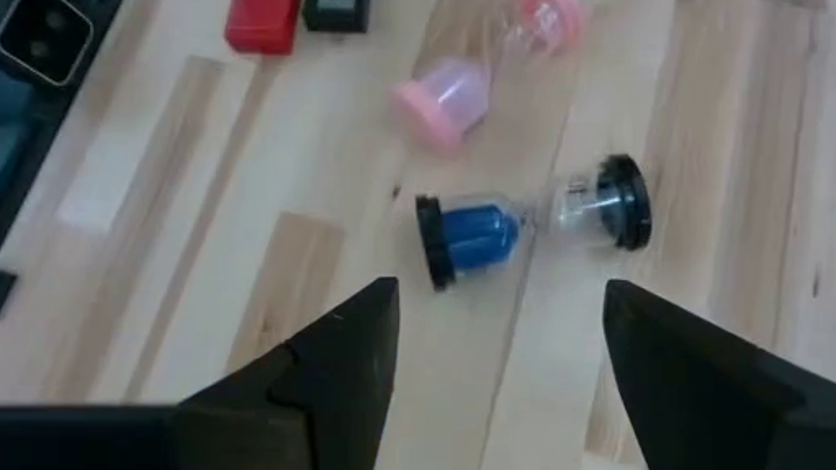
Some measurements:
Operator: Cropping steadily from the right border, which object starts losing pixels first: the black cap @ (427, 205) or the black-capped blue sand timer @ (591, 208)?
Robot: the black-capped blue sand timer
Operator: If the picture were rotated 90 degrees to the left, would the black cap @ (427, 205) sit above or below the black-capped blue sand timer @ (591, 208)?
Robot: below
